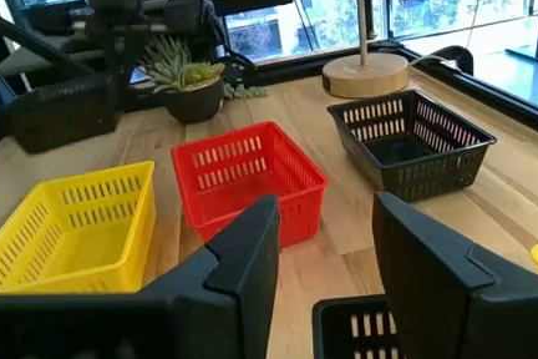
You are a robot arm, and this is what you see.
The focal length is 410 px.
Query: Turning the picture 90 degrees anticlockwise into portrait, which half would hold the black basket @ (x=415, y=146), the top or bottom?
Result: top
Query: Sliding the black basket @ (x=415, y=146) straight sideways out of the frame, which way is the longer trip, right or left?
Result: left
